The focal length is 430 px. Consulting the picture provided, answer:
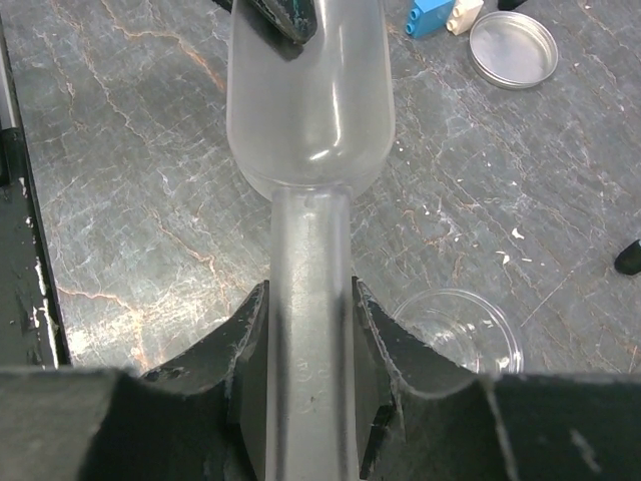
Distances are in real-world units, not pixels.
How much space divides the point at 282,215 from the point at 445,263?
22.5 centimetres

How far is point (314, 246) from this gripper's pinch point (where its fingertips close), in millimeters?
17

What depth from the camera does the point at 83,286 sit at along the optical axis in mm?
313

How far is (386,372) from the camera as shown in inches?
2.92

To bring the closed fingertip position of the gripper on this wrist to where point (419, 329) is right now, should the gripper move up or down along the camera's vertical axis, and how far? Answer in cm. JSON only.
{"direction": "down", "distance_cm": 4.9}

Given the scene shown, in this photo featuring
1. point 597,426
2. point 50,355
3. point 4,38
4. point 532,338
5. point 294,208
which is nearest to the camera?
point 597,426

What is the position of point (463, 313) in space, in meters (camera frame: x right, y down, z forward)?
(0.108, 0.055, 0.329)

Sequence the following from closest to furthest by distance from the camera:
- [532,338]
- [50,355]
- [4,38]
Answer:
[50,355], [532,338], [4,38]

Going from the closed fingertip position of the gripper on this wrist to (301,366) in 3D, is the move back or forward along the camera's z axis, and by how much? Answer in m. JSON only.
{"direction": "back", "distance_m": 0.020}

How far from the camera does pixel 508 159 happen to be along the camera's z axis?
377 mm

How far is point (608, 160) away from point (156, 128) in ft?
1.296

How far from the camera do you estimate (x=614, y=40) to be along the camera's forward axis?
0.433 m

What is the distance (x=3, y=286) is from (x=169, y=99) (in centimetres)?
19.3

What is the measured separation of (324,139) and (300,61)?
0.117 ft

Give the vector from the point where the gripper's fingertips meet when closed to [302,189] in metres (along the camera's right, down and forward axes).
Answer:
(-0.003, -0.035, 0.001)

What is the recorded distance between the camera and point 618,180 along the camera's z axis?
37.9cm

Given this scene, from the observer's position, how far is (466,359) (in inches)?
12.50

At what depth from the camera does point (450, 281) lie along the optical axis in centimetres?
33.7

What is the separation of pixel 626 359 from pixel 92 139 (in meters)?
0.454

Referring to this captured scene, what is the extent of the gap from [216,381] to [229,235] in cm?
27.3

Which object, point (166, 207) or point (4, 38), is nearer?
point (166, 207)

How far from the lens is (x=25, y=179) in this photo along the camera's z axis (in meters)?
0.335

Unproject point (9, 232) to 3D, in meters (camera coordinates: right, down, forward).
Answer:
(-0.232, -0.006, 0.319)

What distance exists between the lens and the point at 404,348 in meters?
0.088

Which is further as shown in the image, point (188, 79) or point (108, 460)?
point (188, 79)

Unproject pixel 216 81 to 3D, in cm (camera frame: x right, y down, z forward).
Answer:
(-9.1, -13.9, 37.9)

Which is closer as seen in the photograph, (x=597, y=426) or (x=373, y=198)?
(x=597, y=426)
